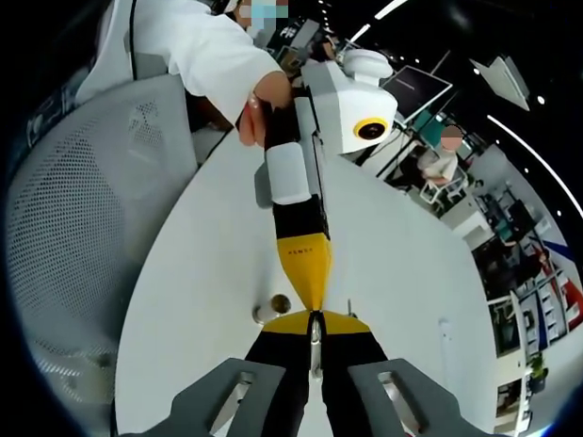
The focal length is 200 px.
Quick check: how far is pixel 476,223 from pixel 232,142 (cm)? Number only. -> 365.6
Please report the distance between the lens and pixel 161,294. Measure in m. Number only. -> 0.175
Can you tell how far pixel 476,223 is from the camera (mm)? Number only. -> 2243
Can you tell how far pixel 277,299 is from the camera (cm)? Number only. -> 16.8
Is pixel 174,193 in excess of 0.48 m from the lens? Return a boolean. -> false
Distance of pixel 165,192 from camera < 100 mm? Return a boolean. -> false
